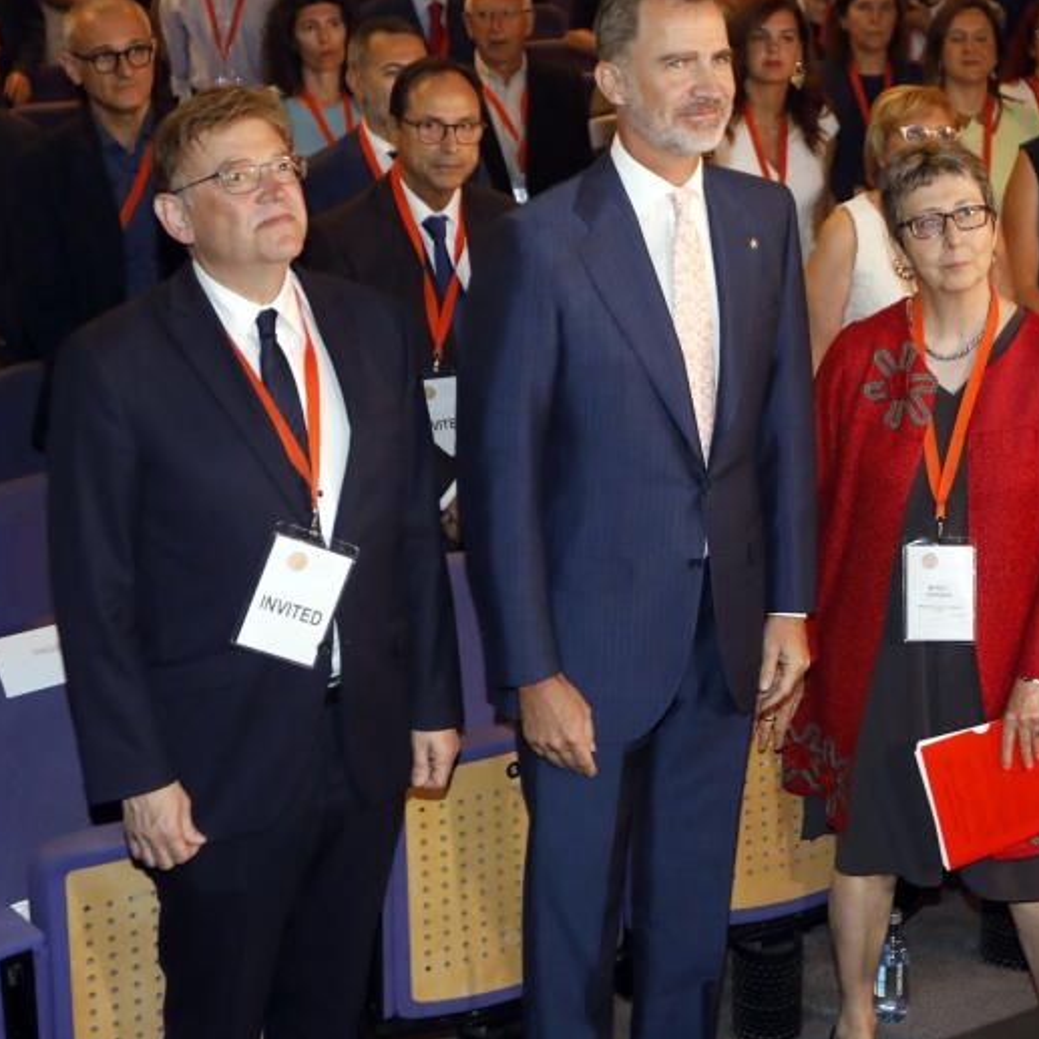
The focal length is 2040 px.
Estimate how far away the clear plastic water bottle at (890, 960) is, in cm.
373.4
